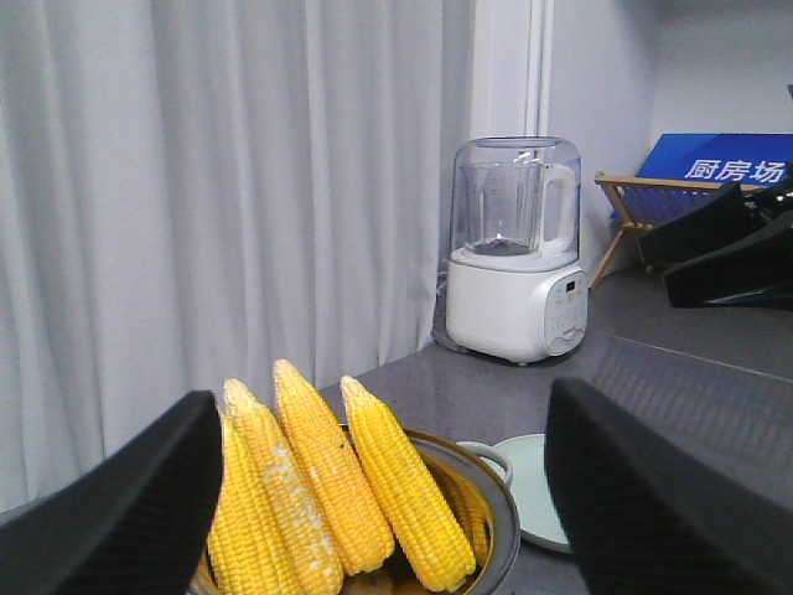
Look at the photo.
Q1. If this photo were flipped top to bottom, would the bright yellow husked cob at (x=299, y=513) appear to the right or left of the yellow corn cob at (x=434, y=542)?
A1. Left

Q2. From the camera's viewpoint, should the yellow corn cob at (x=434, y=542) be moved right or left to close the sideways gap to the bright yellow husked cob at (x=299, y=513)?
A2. Left

